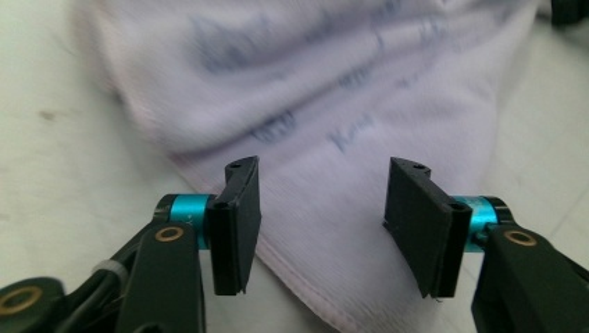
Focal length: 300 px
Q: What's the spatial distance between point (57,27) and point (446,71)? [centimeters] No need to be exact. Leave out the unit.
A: 20
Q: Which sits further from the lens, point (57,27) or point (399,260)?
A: point (57,27)
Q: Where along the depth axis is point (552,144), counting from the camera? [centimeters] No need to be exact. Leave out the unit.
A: 16
